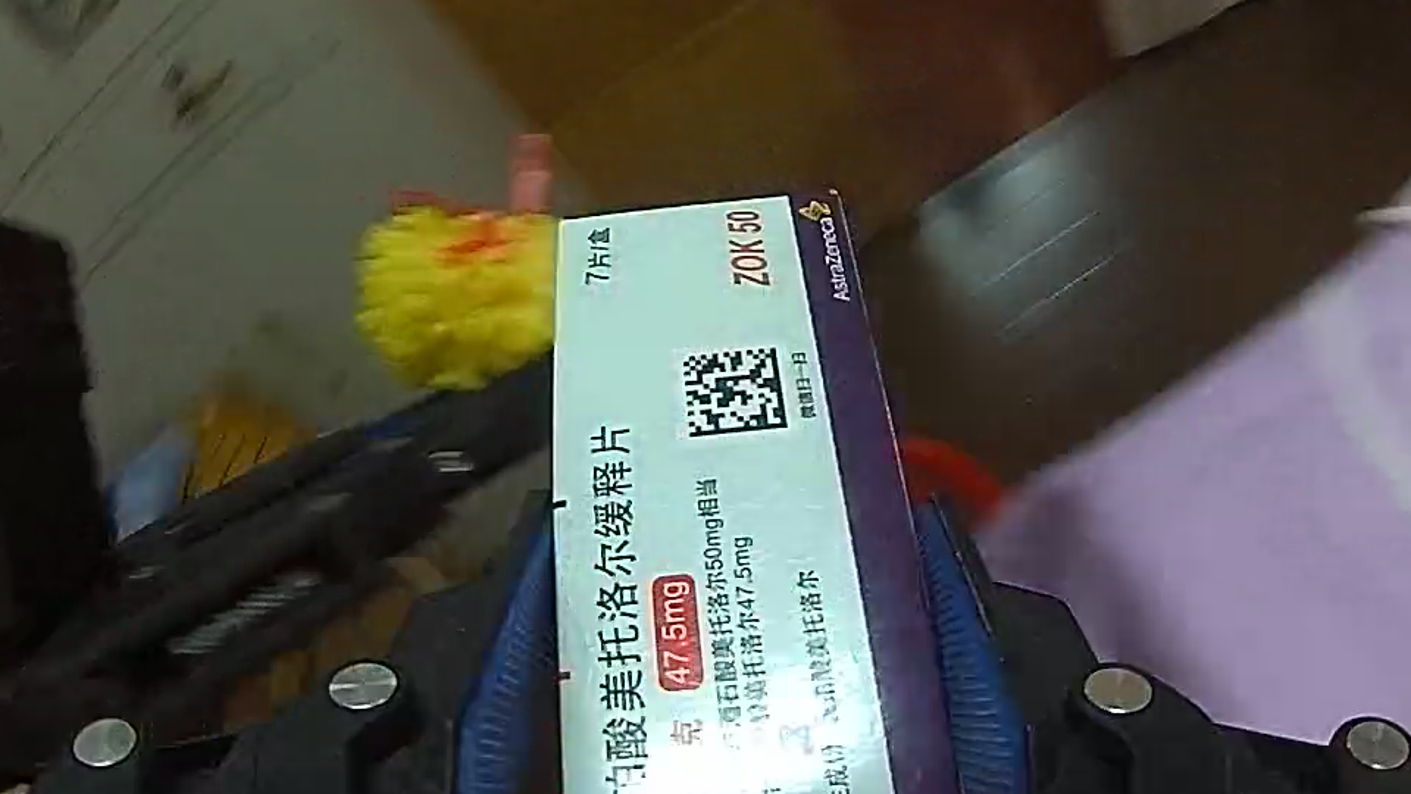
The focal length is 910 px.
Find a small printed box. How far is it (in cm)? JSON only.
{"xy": [753, 697], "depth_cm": 9.8}
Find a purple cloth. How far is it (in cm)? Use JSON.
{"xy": [1405, 510], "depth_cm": 18.7}
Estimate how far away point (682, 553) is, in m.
0.111
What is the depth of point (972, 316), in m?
1.389
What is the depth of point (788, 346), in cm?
13.0
